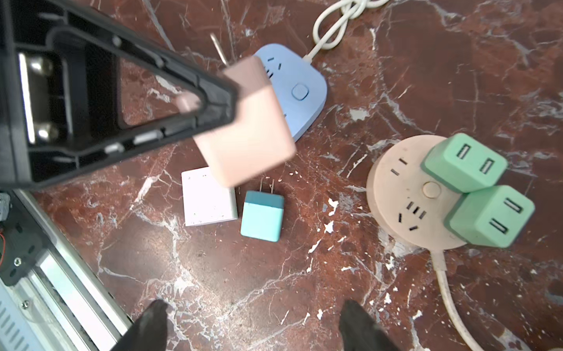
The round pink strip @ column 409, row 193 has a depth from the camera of 0.267 metres.
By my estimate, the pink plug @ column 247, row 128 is 0.114 metres from the camera.
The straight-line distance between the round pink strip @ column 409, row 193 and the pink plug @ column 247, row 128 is 0.207 metres.
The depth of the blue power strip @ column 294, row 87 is 0.288 metres.
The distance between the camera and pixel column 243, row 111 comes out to 0.111 metres.
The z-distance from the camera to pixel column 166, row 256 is 0.302 metres.
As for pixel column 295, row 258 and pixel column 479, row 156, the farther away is pixel column 295, row 258.
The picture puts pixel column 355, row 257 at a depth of 0.290 metres.
